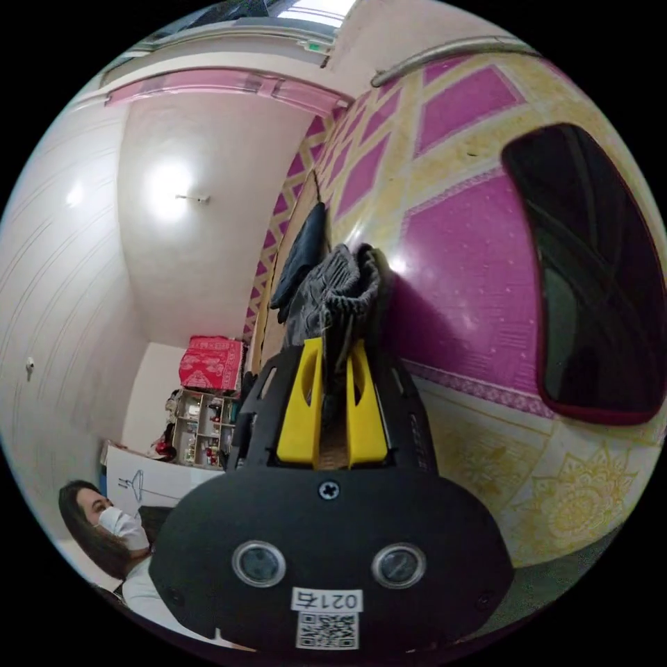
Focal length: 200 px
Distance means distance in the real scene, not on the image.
How much distance lies between the point at (x=198, y=299) and the point at (x=199, y=456), point to point?

~2.54 metres

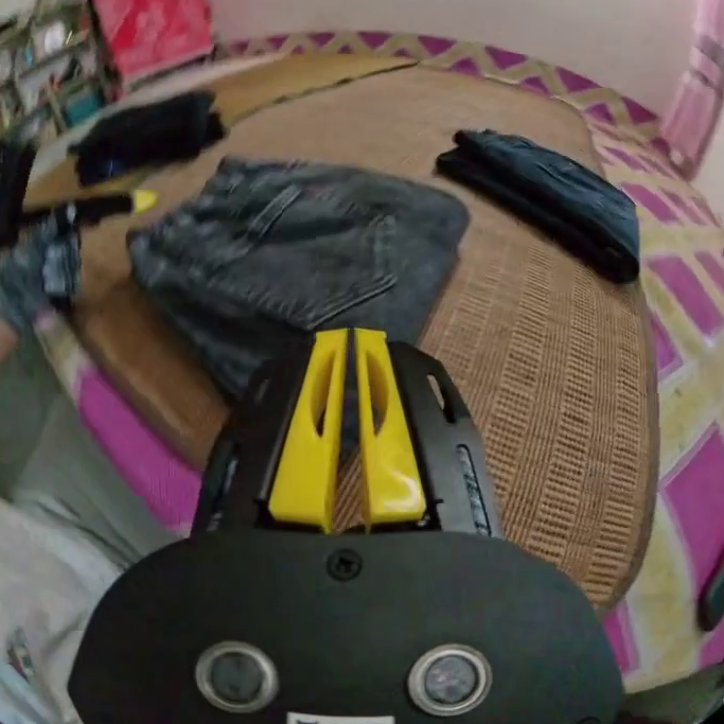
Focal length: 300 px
How much distance lies between the point at (x=82, y=295) and the point at (x=507, y=240), point to point?

~0.62 metres

